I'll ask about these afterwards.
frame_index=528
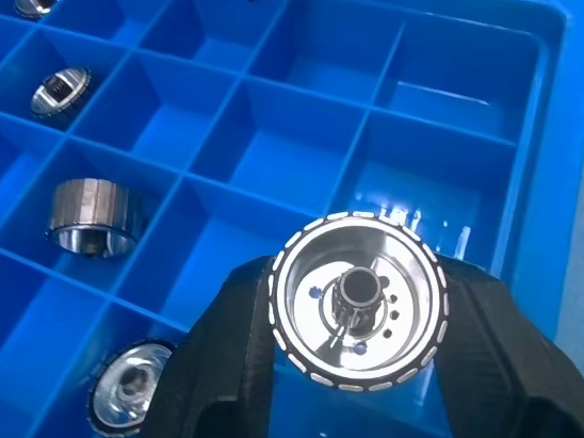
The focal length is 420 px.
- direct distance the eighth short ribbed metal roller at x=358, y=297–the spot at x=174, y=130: 0.16 m
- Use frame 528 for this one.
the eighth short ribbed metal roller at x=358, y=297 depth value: 0.08 m
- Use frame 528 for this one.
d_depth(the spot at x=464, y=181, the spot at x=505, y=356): 0.11 m
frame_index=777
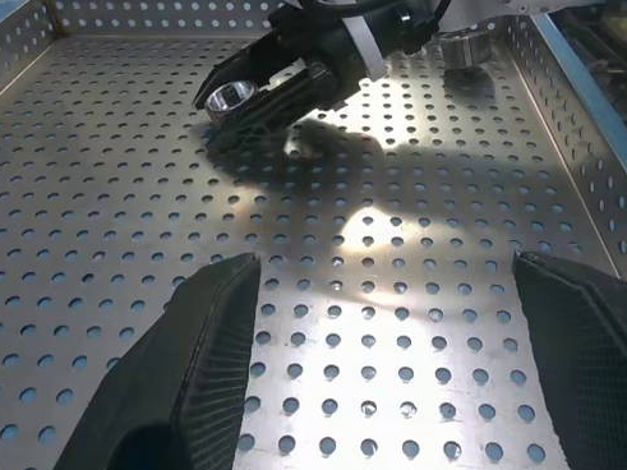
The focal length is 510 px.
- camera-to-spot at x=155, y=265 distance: 0.25 m
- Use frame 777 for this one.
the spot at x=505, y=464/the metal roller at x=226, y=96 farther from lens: the metal roller at x=226, y=96
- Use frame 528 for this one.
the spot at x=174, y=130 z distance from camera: 0.21 m
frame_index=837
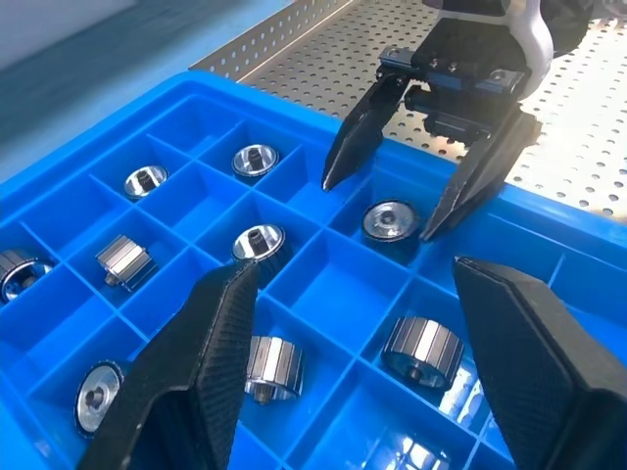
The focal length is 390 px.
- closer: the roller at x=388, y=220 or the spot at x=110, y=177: the roller at x=388, y=220
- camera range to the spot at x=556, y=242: 0.19 m
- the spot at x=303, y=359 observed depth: 0.19 m
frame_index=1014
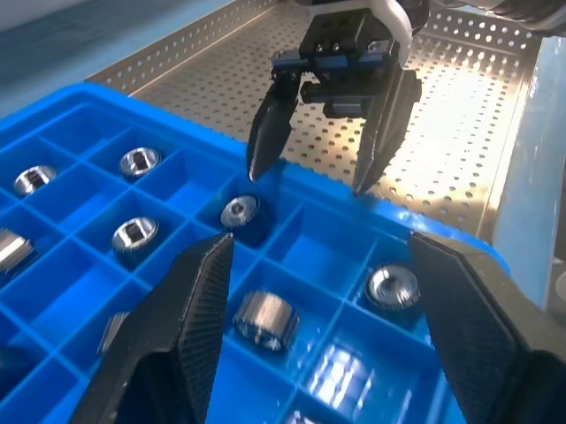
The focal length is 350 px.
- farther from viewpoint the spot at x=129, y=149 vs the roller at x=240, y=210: the spot at x=129, y=149
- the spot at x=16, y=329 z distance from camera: 0.20 m
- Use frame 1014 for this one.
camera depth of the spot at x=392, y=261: 0.22 m
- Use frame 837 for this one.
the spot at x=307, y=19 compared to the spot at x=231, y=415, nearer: the spot at x=231, y=415
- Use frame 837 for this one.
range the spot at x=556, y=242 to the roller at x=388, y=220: 0.09 m
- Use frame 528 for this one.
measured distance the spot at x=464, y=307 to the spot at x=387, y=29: 0.15 m
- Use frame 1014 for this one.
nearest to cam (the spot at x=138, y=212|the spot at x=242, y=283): the spot at x=242, y=283
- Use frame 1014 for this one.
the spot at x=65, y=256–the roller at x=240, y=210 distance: 0.12 m
